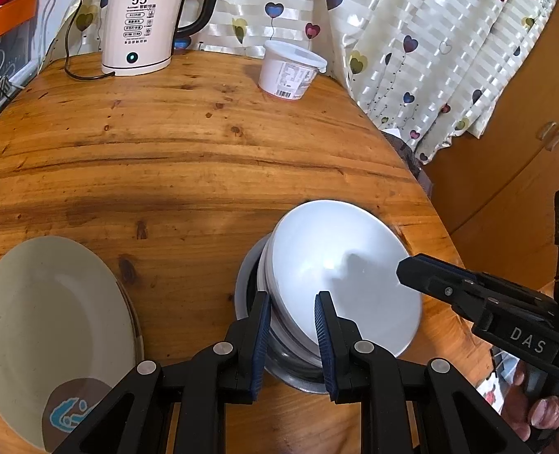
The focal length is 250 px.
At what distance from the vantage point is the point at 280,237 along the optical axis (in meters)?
0.141

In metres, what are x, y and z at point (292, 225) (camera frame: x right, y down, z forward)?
(0.008, -0.001, 0.151)

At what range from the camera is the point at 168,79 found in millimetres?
351

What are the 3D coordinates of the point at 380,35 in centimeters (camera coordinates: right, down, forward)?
(27.0, -53.0, 50.5)

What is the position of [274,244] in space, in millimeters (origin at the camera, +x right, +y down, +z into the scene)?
(-3, 9, 135)

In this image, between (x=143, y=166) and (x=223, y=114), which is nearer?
(x=143, y=166)

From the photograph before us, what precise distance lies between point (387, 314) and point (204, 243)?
0.512ft

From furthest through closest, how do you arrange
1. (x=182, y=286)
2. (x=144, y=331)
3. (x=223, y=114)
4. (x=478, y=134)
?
(x=478, y=134) → (x=223, y=114) → (x=182, y=286) → (x=144, y=331)

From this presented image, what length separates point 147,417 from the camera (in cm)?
4.6

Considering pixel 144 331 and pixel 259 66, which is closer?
pixel 144 331

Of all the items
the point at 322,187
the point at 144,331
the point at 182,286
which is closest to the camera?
the point at 144,331

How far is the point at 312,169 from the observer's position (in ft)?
1.046

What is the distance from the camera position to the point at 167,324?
0.162 meters

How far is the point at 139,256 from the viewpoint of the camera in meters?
0.184

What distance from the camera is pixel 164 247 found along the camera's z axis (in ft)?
0.640

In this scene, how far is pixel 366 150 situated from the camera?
40.7 centimetres

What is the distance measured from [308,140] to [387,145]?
0.205 m

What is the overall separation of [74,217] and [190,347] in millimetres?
158

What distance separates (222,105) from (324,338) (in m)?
0.357

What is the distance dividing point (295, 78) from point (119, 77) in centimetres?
31.7

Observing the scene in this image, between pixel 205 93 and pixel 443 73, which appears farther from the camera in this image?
pixel 443 73

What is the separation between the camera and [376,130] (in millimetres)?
485

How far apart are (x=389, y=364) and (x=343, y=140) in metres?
0.390
